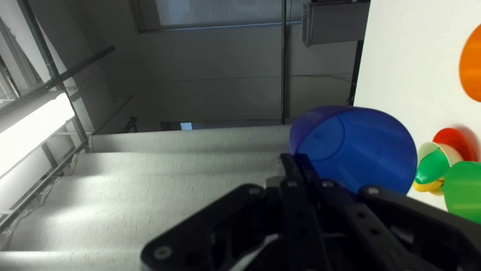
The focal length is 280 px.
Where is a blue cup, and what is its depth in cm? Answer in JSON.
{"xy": [356, 143], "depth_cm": 18.7}
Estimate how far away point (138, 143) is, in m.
1.96
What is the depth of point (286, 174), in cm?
14.2
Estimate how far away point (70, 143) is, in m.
2.42
